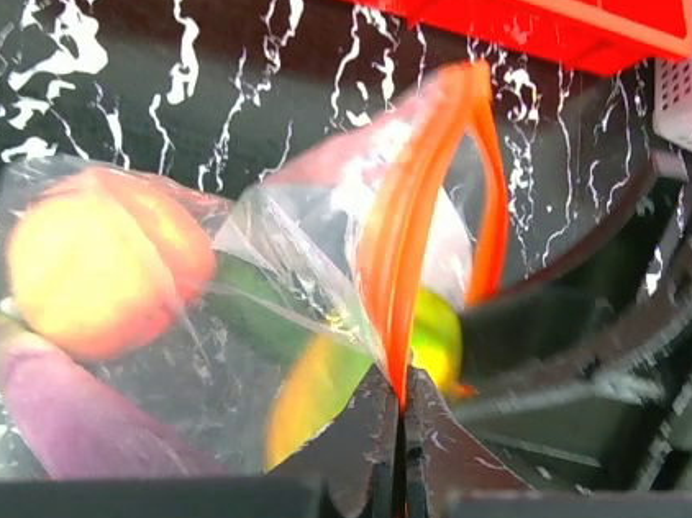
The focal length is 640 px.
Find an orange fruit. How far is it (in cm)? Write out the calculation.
Pixel: (107, 256)
Opposite edges: (35, 330), (170, 196)
Apparent span = √((170 − 35)² + (330 − 196)²) = 190 px
Actual span ≈ 9.1 cm
Depth = focal length × actual span / apparent span = 640 × 9.1 / 190 = 30.7 cm
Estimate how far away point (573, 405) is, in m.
0.173
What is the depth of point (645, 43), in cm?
45.2
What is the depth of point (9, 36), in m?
0.309
